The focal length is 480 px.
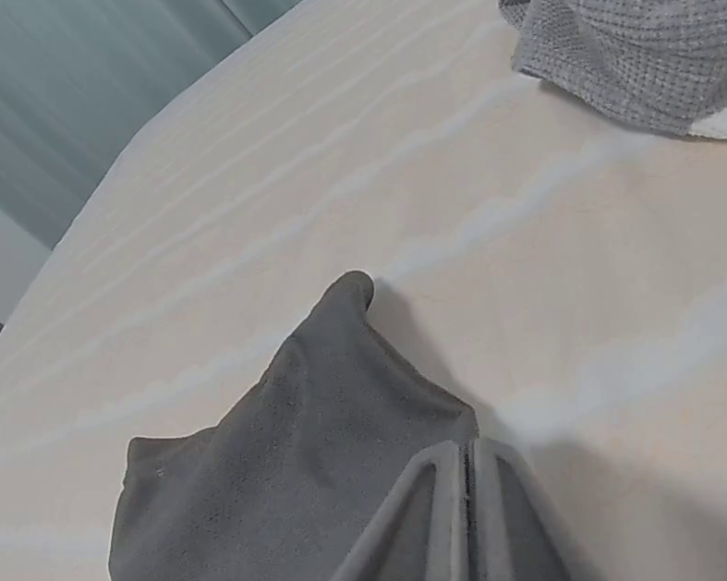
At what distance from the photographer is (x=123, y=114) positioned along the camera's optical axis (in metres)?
1.557

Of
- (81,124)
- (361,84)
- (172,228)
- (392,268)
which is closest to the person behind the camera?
(392,268)

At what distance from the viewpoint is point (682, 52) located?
3.80 inches

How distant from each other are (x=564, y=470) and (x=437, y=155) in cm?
15.0

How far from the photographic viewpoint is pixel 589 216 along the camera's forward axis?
0.134 meters

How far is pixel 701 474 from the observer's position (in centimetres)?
8.1

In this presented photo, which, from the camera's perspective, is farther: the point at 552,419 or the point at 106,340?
the point at 106,340

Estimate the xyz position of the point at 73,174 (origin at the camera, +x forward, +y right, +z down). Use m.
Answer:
(1.827, -1.210, -0.429)

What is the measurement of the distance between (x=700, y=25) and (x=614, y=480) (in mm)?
113

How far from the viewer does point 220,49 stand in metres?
1.320

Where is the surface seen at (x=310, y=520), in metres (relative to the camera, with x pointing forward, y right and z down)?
(0.127, -0.015, 0.062)

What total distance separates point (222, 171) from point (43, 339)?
0.312 m

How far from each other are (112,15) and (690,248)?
1683 millimetres

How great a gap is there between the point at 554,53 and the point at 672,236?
0.080 meters

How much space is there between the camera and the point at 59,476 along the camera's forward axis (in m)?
0.288

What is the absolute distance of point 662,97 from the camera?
0.113m

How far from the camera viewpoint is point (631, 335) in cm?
10.7

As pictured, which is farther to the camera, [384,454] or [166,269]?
[166,269]

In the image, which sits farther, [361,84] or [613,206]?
[361,84]

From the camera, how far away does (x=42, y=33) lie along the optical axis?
1.350 metres

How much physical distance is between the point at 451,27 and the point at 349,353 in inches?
10.42

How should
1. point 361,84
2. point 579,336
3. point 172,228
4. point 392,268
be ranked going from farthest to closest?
1. point 172,228
2. point 361,84
3. point 392,268
4. point 579,336

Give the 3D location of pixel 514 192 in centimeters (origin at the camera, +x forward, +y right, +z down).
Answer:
(16.2, 5.3, -3.4)
